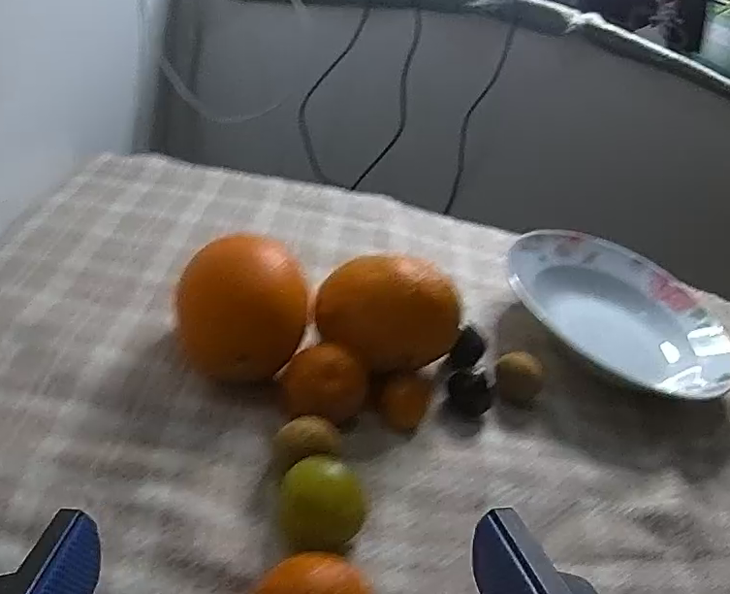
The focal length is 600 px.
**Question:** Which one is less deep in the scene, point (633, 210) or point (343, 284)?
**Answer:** Point (343, 284).

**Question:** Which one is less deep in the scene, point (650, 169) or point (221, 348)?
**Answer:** Point (221, 348).

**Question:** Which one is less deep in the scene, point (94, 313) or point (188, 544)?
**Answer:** Point (188, 544).

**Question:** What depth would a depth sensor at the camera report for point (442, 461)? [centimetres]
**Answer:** 26.1 cm.

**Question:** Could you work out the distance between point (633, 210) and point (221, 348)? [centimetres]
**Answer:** 69.5 cm.

